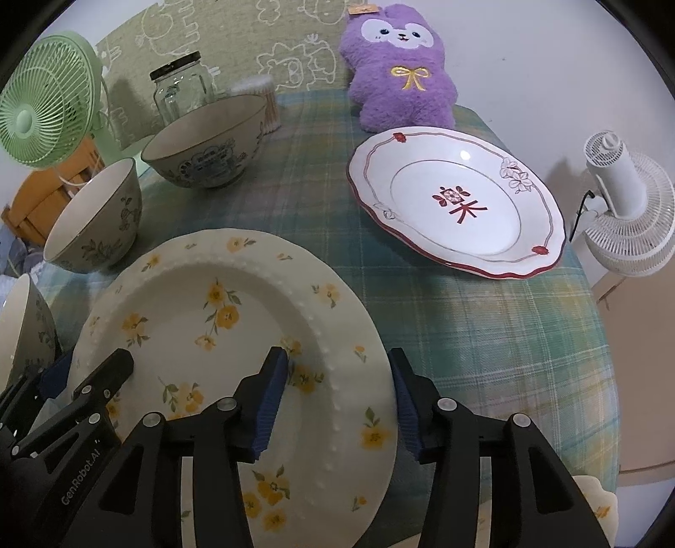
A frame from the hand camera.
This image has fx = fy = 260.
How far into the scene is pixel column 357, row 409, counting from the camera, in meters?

0.093 meters

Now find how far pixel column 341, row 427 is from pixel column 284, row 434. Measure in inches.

1.4 inches

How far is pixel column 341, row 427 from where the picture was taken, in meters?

0.091 meters

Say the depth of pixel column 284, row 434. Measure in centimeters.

10.7 centimeters

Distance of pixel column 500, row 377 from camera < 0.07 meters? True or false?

false

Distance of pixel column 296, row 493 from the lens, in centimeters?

8.3 centimeters

